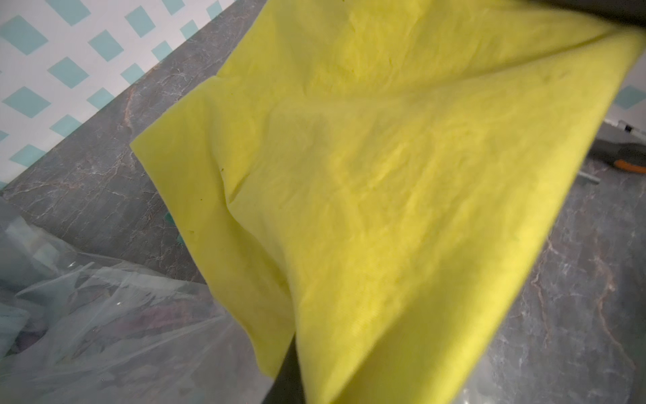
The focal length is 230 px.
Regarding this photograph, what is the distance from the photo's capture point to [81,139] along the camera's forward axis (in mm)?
320

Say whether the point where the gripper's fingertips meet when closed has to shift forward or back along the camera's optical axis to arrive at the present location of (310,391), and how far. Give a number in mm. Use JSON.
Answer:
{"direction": "back", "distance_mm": 28}

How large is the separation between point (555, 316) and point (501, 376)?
3.42 inches

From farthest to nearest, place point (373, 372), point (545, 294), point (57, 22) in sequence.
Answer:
point (57, 22) > point (545, 294) > point (373, 372)

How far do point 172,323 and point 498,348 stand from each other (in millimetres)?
342

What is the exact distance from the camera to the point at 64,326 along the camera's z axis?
0.788 feet

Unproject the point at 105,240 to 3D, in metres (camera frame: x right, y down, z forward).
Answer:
(-0.265, 0.049, 0.272)

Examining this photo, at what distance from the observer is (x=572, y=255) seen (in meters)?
0.260

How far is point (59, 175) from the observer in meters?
0.302

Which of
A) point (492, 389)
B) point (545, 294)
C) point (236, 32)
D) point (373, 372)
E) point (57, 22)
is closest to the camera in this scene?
point (373, 372)

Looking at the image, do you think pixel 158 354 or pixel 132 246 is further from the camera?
pixel 132 246

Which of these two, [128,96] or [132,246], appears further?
[128,96]

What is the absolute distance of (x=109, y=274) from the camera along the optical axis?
257 mm

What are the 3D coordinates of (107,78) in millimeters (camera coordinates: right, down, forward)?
(-338, -171, 349)

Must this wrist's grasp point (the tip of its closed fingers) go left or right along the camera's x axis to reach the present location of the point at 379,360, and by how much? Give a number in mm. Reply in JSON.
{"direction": "right", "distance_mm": 18}

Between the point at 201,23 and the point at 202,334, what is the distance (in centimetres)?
47.4

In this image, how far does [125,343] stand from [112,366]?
2.1 centimetres

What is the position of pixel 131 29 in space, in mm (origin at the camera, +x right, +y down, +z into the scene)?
(-294, -235, 340)

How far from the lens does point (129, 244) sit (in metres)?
0.269

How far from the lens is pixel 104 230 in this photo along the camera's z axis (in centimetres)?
27.6

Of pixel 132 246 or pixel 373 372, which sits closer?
pixel 373 372

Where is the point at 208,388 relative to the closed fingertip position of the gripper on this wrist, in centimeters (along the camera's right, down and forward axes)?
(-11.6, 12.7, 12.7)

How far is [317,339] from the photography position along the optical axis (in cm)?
7.8

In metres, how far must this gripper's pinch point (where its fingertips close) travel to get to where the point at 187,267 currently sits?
0.232

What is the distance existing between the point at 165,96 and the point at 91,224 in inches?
7.53

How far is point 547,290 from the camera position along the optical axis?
24.9cm

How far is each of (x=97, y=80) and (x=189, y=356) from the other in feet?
1.287
